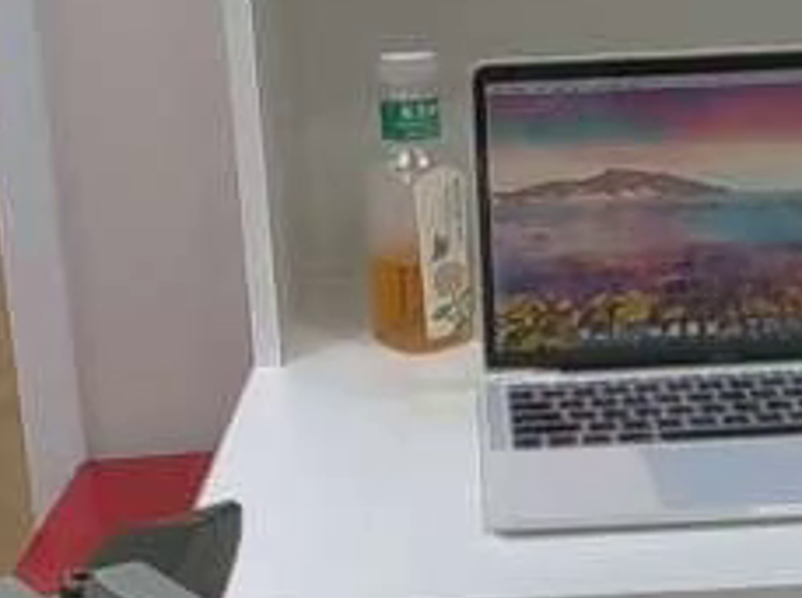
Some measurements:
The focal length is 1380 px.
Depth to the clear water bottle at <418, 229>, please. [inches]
37

